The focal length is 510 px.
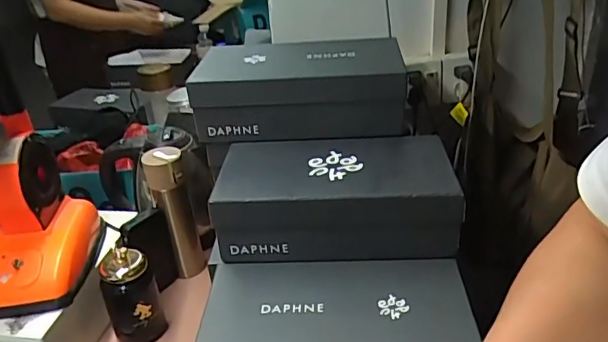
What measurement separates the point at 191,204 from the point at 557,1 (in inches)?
26.76

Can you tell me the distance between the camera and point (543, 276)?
0.381 m

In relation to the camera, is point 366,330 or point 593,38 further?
point 593,38

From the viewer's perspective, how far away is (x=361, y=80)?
0.674 meters

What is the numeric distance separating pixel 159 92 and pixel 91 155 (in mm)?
321

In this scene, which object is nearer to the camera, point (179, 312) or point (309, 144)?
point (309, 144)

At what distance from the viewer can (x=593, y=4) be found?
87.4cm

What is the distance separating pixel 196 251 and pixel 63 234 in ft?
0.781

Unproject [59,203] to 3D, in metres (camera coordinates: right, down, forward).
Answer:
(-0.382, 0.051, 0.799)

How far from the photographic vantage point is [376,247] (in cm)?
62.6

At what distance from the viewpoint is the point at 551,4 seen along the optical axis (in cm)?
79.5

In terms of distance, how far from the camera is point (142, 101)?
126.6cm

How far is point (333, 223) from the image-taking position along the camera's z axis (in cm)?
60.8

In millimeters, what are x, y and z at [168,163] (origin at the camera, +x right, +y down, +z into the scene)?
(-213, -11, 806)

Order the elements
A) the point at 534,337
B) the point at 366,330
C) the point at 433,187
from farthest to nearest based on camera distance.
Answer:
1. the point at 433,187
2. the point at 366,330
3. the point at 534,337

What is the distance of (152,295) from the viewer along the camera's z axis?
78.3cm

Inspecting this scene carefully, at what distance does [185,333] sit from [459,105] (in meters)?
0.620

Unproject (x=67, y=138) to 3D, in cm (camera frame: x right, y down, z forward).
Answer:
(-51.3, -7.0, 111.0)

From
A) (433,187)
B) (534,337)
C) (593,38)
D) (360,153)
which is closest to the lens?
(534,337)

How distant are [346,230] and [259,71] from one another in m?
0.257

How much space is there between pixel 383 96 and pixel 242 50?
0.237 metres

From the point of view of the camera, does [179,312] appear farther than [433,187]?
Yes

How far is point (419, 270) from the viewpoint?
61.6 cm
